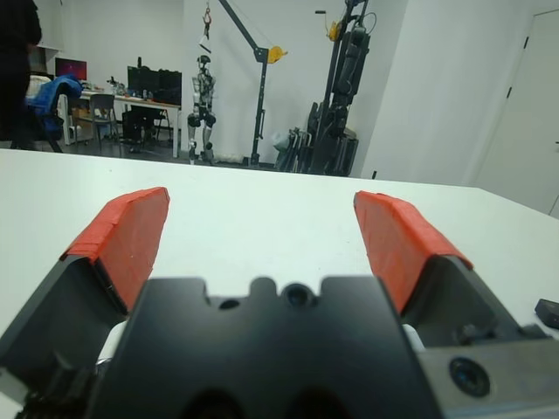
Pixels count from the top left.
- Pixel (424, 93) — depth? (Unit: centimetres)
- 269.8 centimetres
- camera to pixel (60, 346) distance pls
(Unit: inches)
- 2.5 inches
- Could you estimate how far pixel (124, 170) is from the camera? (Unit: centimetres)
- 51.9 centimetres
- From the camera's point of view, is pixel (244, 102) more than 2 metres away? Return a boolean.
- true
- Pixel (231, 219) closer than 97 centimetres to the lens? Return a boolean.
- true
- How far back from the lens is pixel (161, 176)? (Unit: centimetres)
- 51.9 centimetres
